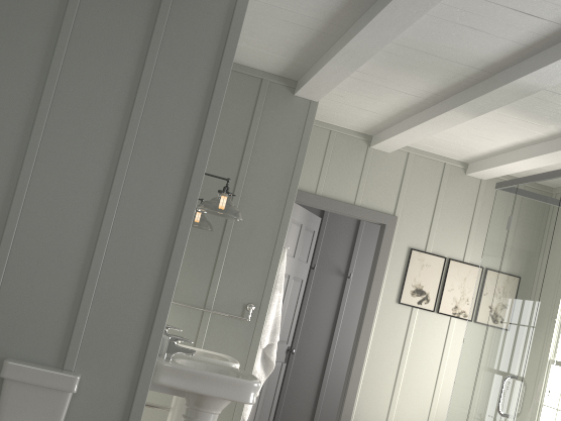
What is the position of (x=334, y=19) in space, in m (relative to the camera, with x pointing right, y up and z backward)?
(0.28, 0.99, -4.62)

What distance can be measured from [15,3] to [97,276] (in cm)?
128

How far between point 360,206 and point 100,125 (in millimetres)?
3429

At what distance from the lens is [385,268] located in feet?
23.5

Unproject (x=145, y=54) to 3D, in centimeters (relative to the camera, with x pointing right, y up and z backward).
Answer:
(-62, 72, -416)

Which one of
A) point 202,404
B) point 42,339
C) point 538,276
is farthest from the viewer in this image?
point 538,276

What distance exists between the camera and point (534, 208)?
5.01 metres

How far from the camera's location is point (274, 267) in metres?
5.99

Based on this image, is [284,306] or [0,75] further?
[284,306]

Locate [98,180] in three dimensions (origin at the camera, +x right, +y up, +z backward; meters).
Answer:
(-0.83, 0.14, -4.09)

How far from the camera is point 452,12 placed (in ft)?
13.4

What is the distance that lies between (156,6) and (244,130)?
6.27ft

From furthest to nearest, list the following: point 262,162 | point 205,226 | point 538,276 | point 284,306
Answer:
point 284,306 → point 262,162 → point 205,226 → point 538,276

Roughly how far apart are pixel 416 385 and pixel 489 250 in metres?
2.08

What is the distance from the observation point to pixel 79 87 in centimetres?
410

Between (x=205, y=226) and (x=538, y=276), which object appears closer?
(x=538, y=276)

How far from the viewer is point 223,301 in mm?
5923

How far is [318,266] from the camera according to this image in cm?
843

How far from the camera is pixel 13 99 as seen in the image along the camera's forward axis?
4.04 meters

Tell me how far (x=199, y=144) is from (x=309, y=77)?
1.63m

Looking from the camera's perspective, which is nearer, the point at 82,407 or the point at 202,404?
the point at 82,407

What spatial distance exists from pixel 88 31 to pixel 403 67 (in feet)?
6.20

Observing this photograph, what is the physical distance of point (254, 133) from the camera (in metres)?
6.01
